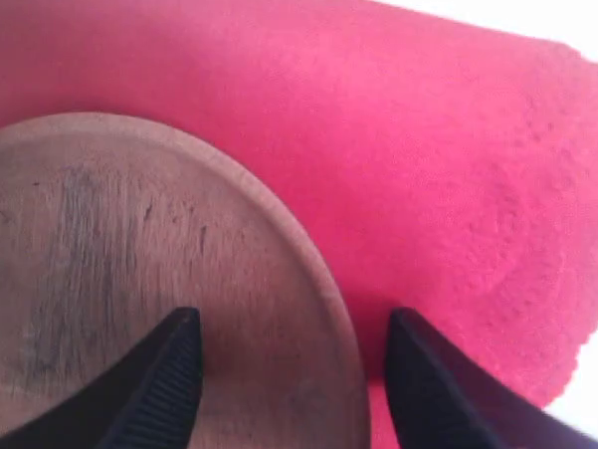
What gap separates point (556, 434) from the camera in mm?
70

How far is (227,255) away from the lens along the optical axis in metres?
0.12

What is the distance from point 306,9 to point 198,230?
0.06 m

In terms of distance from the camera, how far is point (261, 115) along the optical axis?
0.399 feet

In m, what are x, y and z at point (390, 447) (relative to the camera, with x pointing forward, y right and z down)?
(0.122, 0.022, 0.054)

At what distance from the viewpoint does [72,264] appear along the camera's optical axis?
123 millimetres

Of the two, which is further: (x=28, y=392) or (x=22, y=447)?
(x=28, y=392)

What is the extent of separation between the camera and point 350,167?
119 millimetres

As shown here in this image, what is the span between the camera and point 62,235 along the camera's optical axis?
123 mm

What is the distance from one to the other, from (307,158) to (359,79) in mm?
23

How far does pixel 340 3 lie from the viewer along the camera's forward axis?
0.12 meters

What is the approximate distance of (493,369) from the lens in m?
0.12

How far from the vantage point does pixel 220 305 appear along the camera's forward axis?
4.74 inches

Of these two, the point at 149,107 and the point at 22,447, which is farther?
the point at 149,107

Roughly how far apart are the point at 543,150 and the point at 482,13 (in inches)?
1.39

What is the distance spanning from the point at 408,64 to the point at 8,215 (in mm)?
105

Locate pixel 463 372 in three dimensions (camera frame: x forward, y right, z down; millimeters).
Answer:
(88, 29, 26)

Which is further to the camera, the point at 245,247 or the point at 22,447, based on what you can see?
the point at 245,247

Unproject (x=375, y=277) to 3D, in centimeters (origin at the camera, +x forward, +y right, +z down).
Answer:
(11.9, 1.8, 1.3)

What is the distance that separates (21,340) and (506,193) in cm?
12.5

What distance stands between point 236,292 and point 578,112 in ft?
0.29
